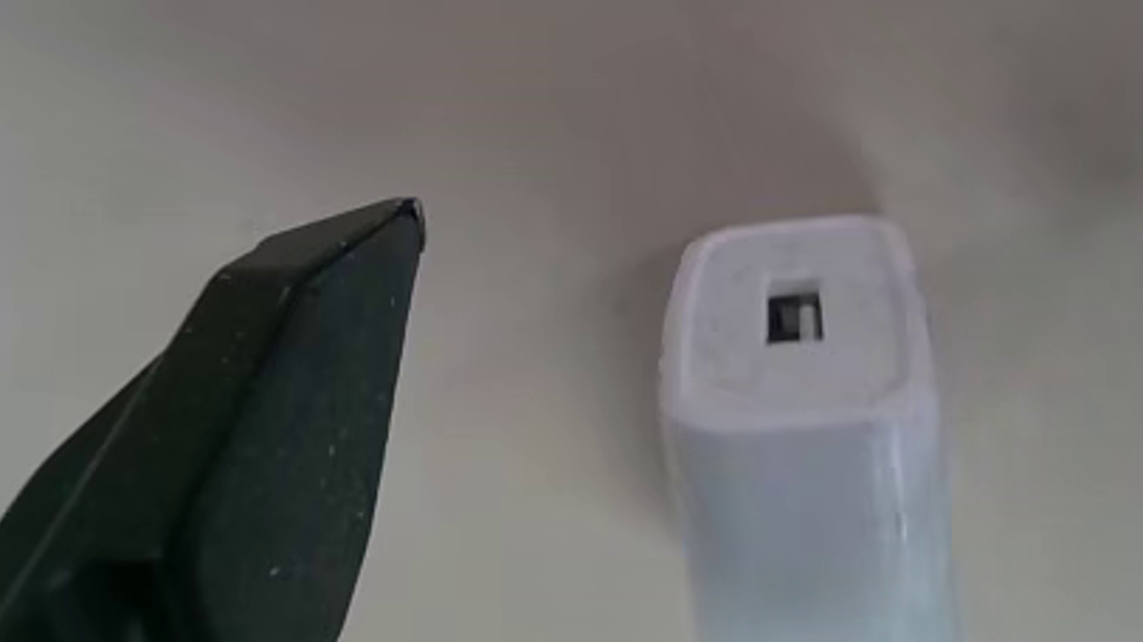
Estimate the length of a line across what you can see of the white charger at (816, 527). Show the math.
True span ~ 2.2 cm
Opposite edges: (683, 540), (950, 516)
Span in pixels = sqrt((950 - 683)**2 + (540 - 516)**2) = 268 px
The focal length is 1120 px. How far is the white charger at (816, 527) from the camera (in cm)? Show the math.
Depth = focal length * true span / span in pixels = 1120 * 2.2 / 268 = 9.2 cm
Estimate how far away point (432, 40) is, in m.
0.102
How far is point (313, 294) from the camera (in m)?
0.077
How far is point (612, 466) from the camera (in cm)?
11.5
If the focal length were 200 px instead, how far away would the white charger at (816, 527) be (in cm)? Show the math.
Depth = focal length * true span / span in pixels = 200 * 2.2 / 268 = 1.6 cm
